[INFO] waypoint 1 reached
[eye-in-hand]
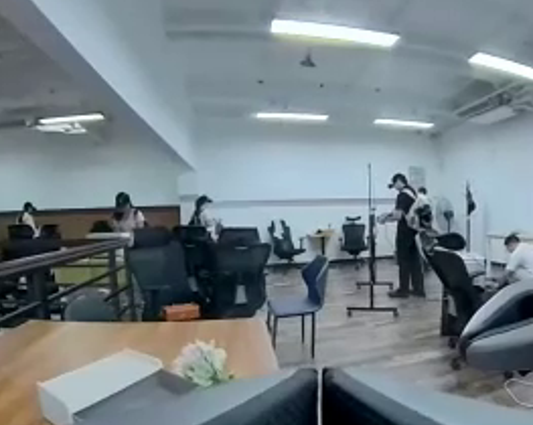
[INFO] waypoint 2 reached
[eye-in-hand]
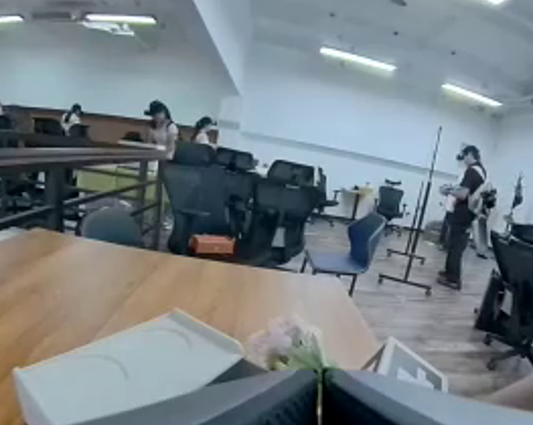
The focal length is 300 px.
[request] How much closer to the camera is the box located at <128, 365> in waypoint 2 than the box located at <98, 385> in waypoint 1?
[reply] 25 centimetres
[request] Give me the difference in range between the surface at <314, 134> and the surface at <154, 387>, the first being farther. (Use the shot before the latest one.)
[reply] 584 centimetres
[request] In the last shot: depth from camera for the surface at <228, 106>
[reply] 586 centimetres
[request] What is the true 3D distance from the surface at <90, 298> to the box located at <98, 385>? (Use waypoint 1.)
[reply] 114 centimetres
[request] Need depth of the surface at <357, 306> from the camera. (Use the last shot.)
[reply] 268 centimetres
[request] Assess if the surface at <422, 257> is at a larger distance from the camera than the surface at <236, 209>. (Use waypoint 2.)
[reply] yes
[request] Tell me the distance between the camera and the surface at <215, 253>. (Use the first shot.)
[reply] 269 centimetres
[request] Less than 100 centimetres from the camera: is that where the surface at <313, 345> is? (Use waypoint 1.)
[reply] no
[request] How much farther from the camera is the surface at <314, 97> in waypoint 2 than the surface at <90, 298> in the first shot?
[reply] 418 centimetres
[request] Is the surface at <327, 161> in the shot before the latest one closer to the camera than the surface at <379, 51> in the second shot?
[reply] no
